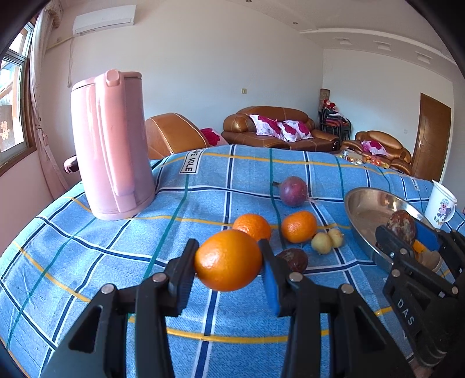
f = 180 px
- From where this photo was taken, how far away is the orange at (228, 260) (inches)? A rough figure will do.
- 4 inches
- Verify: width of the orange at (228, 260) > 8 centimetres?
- no
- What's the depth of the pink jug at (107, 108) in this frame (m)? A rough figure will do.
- 0.14 metres
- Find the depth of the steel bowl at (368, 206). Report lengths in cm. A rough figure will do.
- 28 centimetres
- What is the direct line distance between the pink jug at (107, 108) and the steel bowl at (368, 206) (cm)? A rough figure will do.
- 45 centimetres
